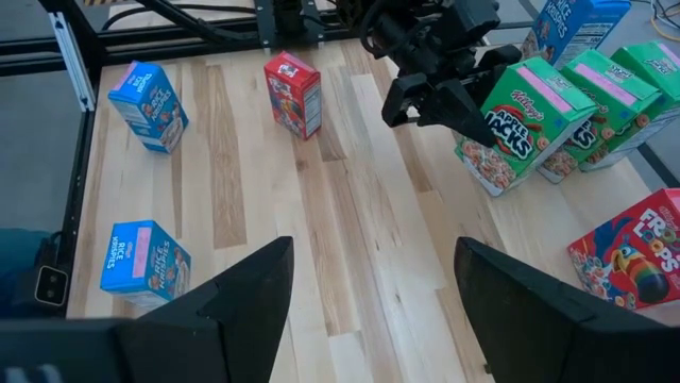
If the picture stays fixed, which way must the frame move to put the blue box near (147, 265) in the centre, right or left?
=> Left
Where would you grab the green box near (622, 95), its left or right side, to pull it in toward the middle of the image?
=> Left
